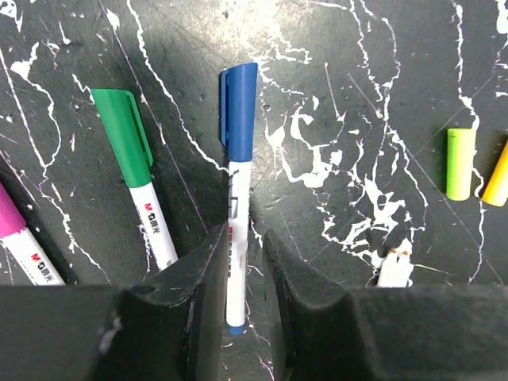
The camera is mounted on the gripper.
(1) Is the blue cap @ (239, 79) more than 3 centimetres in width?
A) Yes
B) No
Solution: B
(2) What would a ruler say the blue cap @ (239, 79) is, lengthwise?
A) 4.0 centimetres
B) 15.6 centimetres
C) 7.9 centimetres
Solution: A
(3) If I drew a straight line from the blue cap @ (239, 79) to the white pen @ (18, 240), how long would it be?
A) 5.9 centimetres
B) 11.5 centimetres
Solution: B
